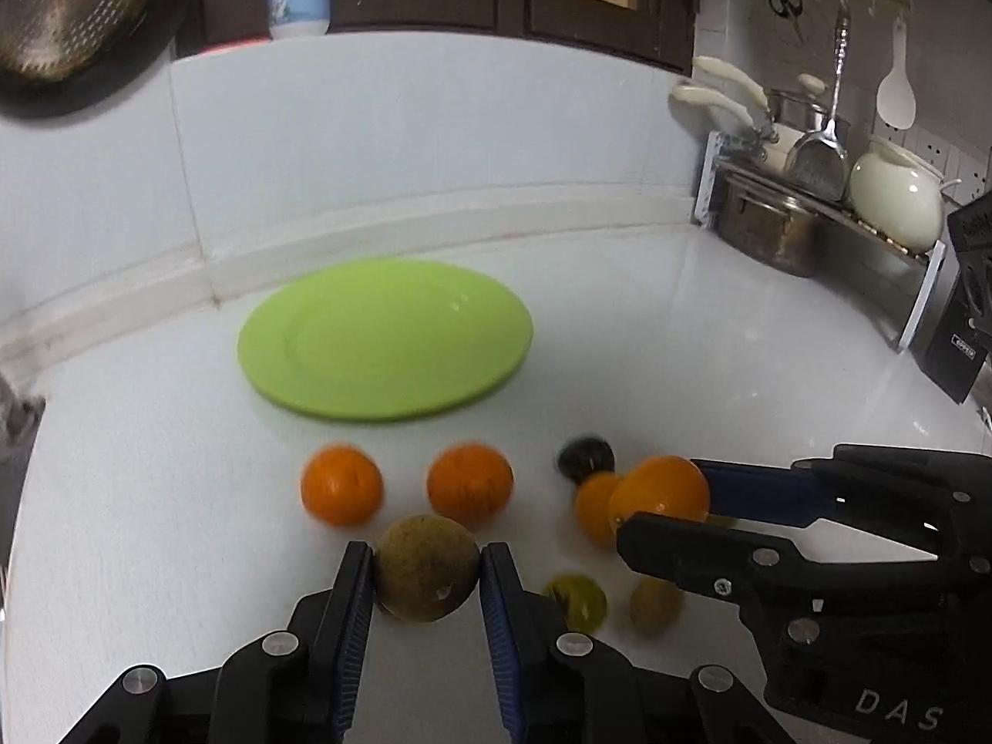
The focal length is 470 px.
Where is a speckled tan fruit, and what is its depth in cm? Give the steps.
Location: (425, 553)
Endpoints: (426, 622), (428, 515)
Span in pixels = √((428 - 426)² + (622 - 515)²) = 107 px
Real span ≈ 2.7 cm
Distance = focal length × real span / span in pixels = 470 × 2.7 / 107 = 11.9 cm
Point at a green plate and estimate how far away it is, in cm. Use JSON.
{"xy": [374, 338], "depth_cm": 34.5}
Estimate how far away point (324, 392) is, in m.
0.29
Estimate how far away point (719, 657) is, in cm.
16.8
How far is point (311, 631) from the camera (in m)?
0.09
